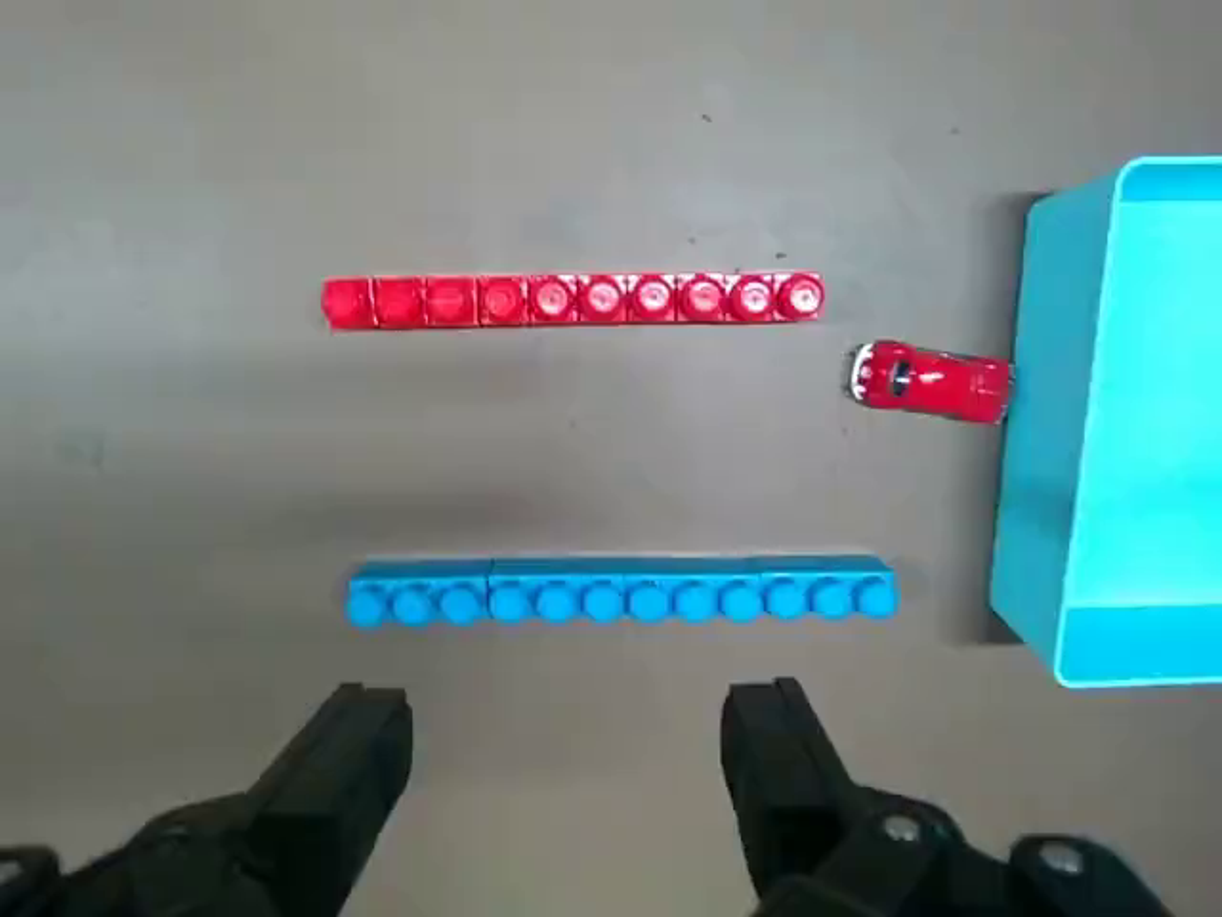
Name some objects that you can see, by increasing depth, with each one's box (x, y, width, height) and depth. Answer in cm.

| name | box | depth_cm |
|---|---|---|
| red toy block | [321, 277, 55, 54] | 45.0 |
| red toy block | [372, 277, 52, 52] | 45.2 |
| red toy block | [424, 277, 53, 50] | 45.2 |
| red toy block | [479, 277, 50, 50] | 45.4 |
| red toy block | [579, 275, 47, 50] | 45.5 |
| red toy block | [527, 275, 52, 50] | 45.6 |
| red toy block | [775, 273, 50, 48] | 45.8 |
| red toy block | [628, 273, 48, 50] | 45.8 |
| red toy block | [678, 273, 48, 50] | 45.8 |
| red toy block | [727, 275, 46, 48] | 46.0 |
| blue toy block | [348, 556, 547, 73] | 49.1 |
| red toy car | [848, 340, 166, 84] | 49.6 |
| light blue plastic bin | [991, 157, 231, 531] | 55.1 |

